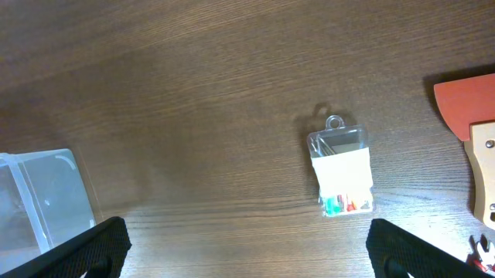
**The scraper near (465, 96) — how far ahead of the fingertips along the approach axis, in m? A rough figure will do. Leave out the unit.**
0.21

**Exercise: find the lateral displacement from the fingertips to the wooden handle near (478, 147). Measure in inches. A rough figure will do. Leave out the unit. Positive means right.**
10

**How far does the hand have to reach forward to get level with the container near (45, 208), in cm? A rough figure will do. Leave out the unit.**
19

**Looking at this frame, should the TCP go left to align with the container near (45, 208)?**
Yep

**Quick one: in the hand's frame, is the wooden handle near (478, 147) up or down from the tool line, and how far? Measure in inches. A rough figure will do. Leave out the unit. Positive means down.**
2

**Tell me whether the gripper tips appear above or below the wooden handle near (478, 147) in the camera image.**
Below

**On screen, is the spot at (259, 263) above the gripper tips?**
Nope

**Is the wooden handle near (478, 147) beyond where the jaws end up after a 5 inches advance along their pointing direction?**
Yep

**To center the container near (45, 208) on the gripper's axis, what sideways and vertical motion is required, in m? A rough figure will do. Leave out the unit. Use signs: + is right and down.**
[-0.27, 0.16]

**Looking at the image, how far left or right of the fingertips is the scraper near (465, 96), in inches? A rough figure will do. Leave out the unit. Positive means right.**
10

